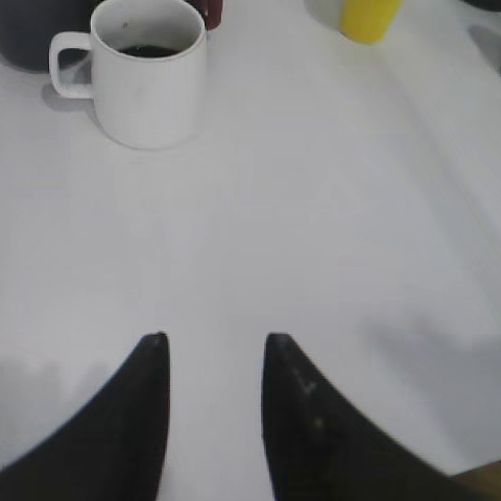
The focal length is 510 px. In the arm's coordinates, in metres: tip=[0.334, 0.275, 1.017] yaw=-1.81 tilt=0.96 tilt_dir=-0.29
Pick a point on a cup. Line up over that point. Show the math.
Cup: pixel (147, 72)
Where the gripper would land: (184, 488)
Offset right in the image ~ -0.034 m
Offset up in the image ~ 0.247 m
Image right, in the arm's axes = (cos(yaw), sin(yaw)) = (cos(-1.81), sin(-1.81)) = (-0.237, -0.972)
Image up, in the arm's axes = (-sin(yaw), cos(yaw)) = (0.972, -0.237)
Move = offset right * image right + offset up * image up = -0.034 * (-0.237, -0.972) + 0.247 * (0.972, -0.237) = (0.248, -0.025) m
New position = tip + move = (0.334, 0.275) + (0.248, -0.025) = (0.582, 0.250) m
Length of the move = sqrt(0.248**2 + (-0.025)**2) = 0.249 m
Lined up to begin with (within 0.02 m)? 0.249 >= 0.02, so no
